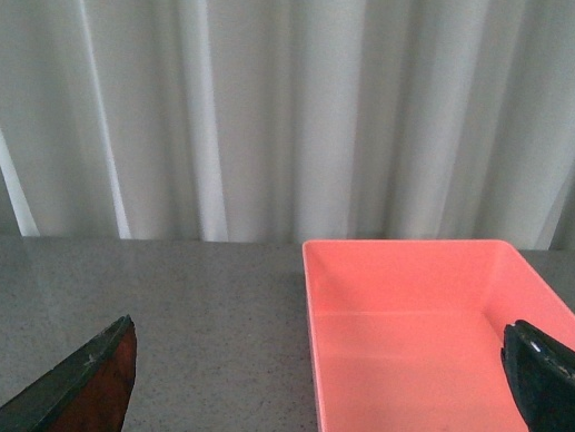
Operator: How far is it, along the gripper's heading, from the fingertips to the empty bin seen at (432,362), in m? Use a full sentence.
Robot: The remaining forward travel before the fingers are even with the empty bin seen at (432,362) is 0.273 meters.
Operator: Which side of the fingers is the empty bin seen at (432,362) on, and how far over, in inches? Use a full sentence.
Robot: The side-to-side move that centers the gripper on the empty bin seen at (432,362) is 6.4 inches right.
